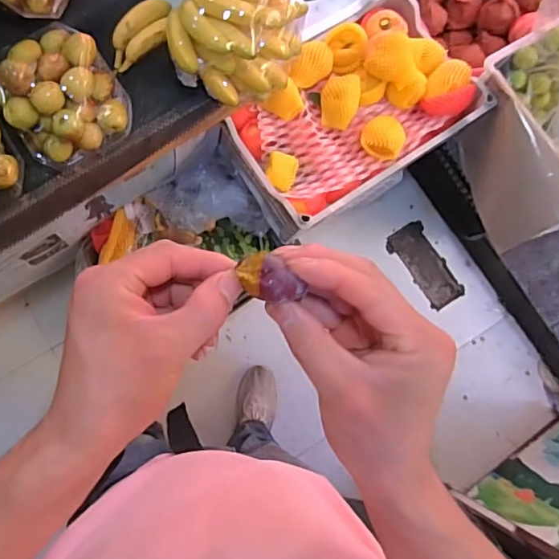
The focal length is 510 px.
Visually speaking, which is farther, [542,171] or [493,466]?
[493,466]

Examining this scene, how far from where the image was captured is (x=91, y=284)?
0.816 feet

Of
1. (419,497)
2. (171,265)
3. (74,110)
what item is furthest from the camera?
(74,110)

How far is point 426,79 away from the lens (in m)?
1.16

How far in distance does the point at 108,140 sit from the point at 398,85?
0.75 meters

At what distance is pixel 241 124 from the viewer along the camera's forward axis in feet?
3.64

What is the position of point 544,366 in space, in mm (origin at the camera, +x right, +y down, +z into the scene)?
(762, 243, 1700)

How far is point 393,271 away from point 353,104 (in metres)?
0.64

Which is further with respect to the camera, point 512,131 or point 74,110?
point 512,131

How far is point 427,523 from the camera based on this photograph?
307 millimetres

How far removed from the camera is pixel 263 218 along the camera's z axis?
1.26m

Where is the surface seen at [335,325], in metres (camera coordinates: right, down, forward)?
(0.031, 0.026, 0.321)

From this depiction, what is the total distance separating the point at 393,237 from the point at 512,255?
336 millimetres

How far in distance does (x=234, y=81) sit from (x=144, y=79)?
5.11 inches

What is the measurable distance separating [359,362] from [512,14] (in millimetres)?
1405

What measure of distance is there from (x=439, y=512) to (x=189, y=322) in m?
0.18

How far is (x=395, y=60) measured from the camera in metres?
1.09

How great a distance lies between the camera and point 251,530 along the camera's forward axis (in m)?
0.37

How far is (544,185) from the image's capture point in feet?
3.90

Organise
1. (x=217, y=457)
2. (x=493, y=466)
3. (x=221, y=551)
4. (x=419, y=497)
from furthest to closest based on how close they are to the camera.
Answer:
(x=493, y=466), (x=217, y=457), (x=221, y=551), (x=419, y=497)

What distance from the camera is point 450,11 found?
4.508 feet

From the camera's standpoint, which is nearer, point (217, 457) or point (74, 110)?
point (217, 457)

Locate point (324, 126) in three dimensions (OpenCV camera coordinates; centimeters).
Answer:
(9.5, -34.8, 113.9)
